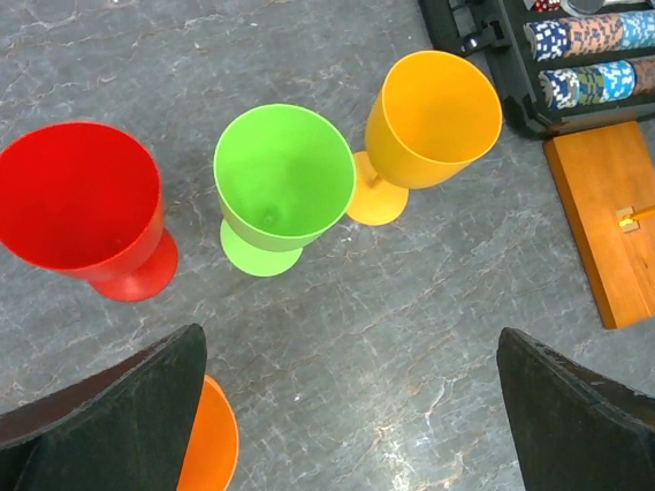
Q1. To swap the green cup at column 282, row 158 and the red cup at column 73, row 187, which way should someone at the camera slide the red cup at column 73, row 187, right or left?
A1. Right

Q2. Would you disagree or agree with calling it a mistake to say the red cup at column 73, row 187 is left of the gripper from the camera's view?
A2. Disagree

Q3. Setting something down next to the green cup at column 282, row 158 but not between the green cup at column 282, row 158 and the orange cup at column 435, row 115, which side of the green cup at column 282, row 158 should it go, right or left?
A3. Left

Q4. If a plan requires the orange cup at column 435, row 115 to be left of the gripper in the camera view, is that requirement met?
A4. No

